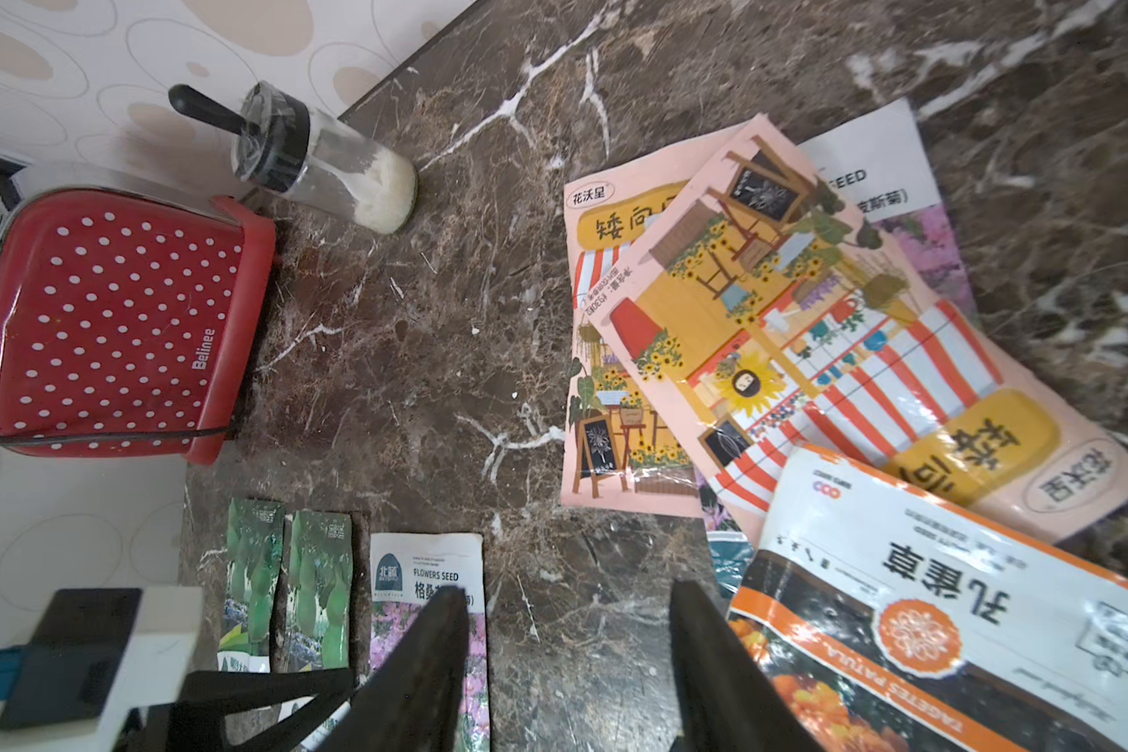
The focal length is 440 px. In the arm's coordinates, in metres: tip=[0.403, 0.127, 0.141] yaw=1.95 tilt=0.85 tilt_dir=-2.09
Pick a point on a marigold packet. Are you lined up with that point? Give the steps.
Marigold packet: at (926, 632)
Spot straight below the gripper: (729, 521)
Error right in the picture ≈ 0.065 m
Error up in the picture ≈ -0.027 m
Picture right, in the arm's axes = (cos(yaw), sin(yaw)) = (cos(1.95), sin(1.95)) = (-0.370, 0.929)
Picture up, in the arm's axes = (-sin(yaw), cos(yaw)) = (-0.929, -0.370)
Move = error right × picture right + error up × picture up = 0.065 × (-0.370, 0.929) + (-0.027) × (-0.929, -0.370) = (0.001, 0.070) m
Target = tip + move = (0.403, 0.127) + (0.001, 0.070) = (0.404, 0.197) m
Length of the move = √(0.001² + 0.070²) = 0.070 m
Lined up (within 0.02 m)? 0.070 ≥ 0.02, so no
